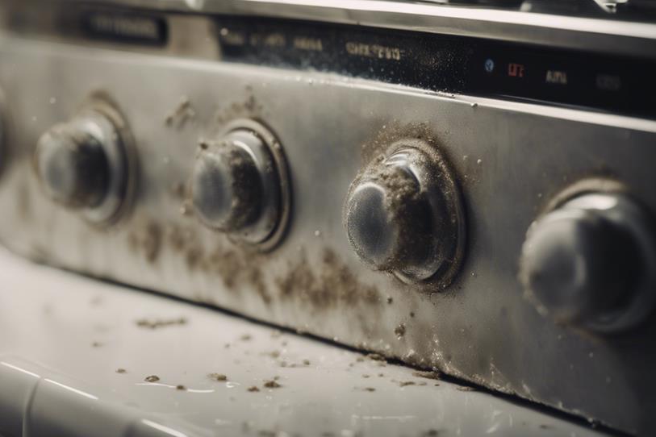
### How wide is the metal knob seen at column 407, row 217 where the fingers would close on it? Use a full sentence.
In reality, the metal knob seen at column 407, row 217 is 0.050 meters wide.

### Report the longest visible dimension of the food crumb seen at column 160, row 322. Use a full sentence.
The real-world length of the food crumb seen at column 160, row 322 comes to approximately 0.021 meters.

